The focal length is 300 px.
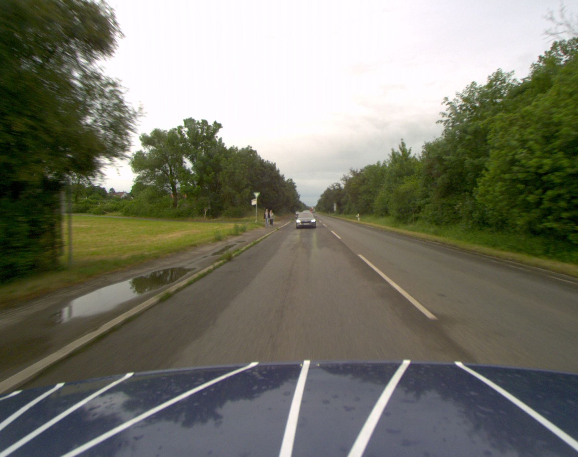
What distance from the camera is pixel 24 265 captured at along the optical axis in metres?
6.78

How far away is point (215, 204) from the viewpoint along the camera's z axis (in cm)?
4634

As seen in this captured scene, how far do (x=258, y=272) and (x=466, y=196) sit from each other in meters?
16.1

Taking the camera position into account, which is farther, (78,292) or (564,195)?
(564,195)

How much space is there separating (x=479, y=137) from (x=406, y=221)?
1210 centimetres

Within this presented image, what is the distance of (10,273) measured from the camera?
667 centimetres

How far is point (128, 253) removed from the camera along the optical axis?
44.2 ft

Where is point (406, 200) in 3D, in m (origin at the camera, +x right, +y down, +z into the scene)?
(12.56, -3.01, 30.26)

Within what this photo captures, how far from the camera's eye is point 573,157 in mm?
8590

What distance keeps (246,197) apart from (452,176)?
30899 mm

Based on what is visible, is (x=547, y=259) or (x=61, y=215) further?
(x=547, y=259)

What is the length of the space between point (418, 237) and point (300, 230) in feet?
33.8

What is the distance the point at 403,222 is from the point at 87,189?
26346mm

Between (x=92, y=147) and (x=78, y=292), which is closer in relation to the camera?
(x=78, y=292)

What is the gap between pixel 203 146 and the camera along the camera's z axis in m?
49.6

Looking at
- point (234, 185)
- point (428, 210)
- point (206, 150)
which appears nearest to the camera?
point (428, 210)

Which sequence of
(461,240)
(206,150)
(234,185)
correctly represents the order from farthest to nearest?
(206,150) > (234,185) > (461,240)

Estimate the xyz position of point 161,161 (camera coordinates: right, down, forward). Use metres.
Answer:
(-19.86, -10.59, 47.43)

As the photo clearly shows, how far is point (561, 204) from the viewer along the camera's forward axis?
27.2 feet

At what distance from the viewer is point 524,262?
27.6 feet

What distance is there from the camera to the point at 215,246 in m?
14.3

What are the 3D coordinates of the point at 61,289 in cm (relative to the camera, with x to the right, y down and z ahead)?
(-472, 125, 660)

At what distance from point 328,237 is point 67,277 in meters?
13.0
